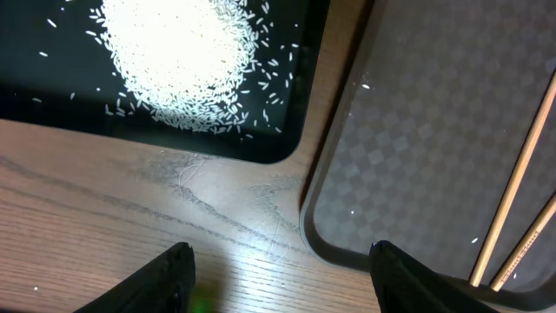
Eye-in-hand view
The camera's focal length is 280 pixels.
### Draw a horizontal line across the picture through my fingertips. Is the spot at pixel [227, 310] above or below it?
Below

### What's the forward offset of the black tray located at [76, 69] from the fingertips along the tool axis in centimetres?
About 15.5 centimeters

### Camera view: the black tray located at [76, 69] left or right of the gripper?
Left

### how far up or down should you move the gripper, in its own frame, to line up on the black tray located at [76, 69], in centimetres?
3.7 centimeters up

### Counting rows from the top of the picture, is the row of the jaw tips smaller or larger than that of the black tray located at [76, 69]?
Larger

